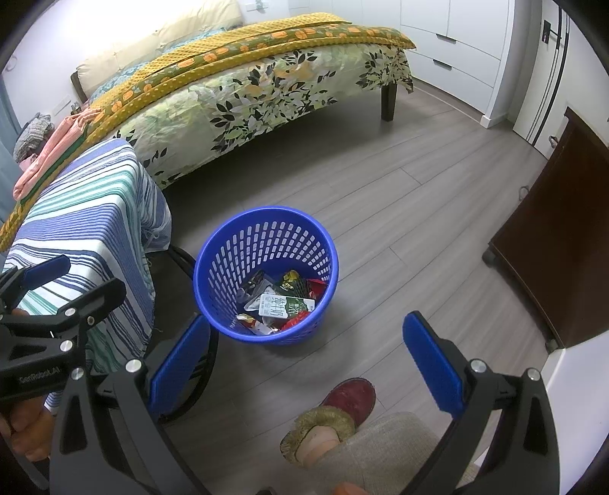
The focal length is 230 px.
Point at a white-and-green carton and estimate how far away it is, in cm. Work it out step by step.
Location: (286, 307)
Opposite edges: (285, 319), (287, 296)
Apparent span = √((287 − 285)² + (319 − 296)²) = 23 px
Real span ≈ 5.1 cm
Depth = focal length × real span ÷ apparent span = 230 × 5.1 ÷ 23 = 51.0 cm
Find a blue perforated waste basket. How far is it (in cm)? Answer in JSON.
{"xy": [267, 236], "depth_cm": 50.9}
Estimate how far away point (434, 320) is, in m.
0.543
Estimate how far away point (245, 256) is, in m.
0.526
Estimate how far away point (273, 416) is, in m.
0.473
